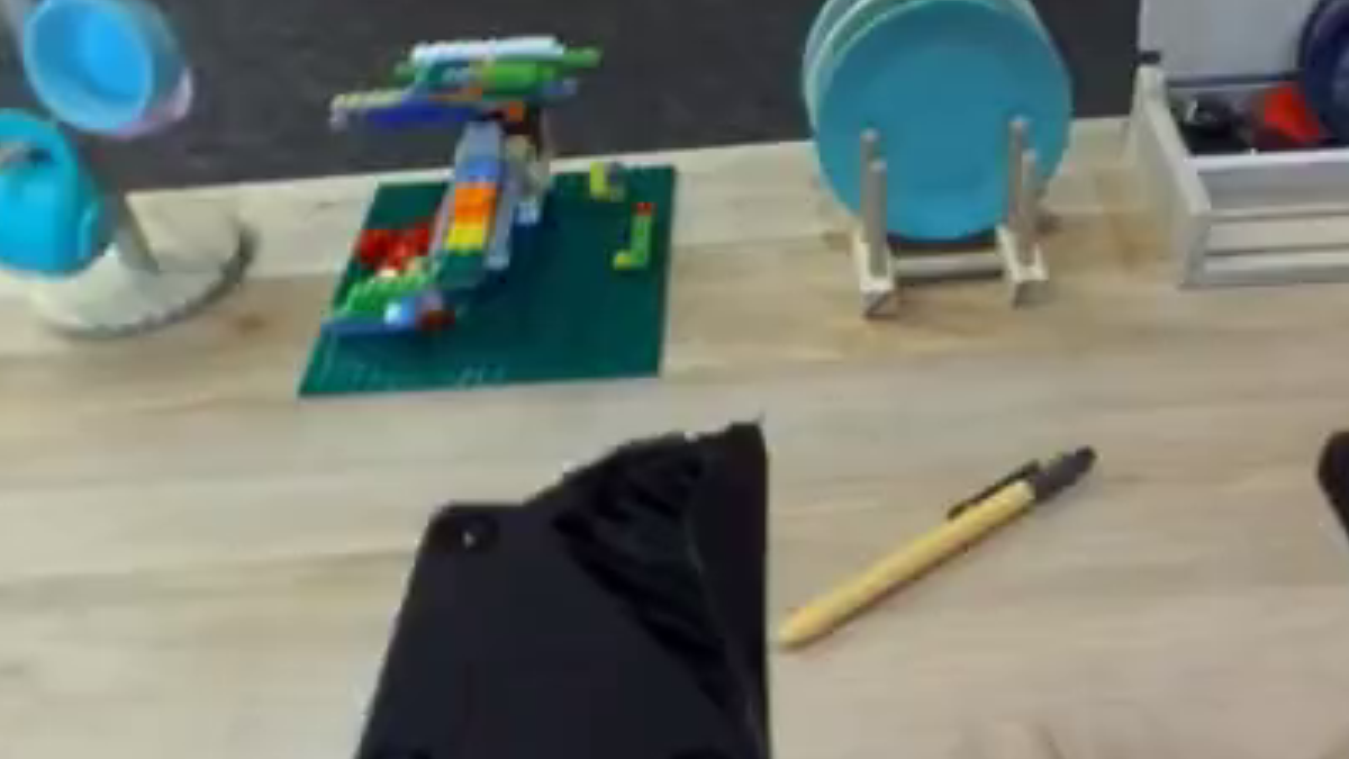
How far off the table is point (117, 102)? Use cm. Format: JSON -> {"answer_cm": 10.6}
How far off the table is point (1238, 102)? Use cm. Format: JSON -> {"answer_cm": 3.7}
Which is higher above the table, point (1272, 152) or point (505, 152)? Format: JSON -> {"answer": "point (505, 152)"}
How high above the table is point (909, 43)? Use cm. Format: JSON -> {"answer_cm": 10.3}
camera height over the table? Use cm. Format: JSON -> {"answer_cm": 36.5}
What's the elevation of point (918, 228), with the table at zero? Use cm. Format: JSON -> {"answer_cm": 1.5}
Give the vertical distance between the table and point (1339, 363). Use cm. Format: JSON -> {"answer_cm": 0.0}
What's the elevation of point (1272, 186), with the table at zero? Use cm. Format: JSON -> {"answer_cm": 3.0}
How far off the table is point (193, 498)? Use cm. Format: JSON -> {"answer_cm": 0.0}
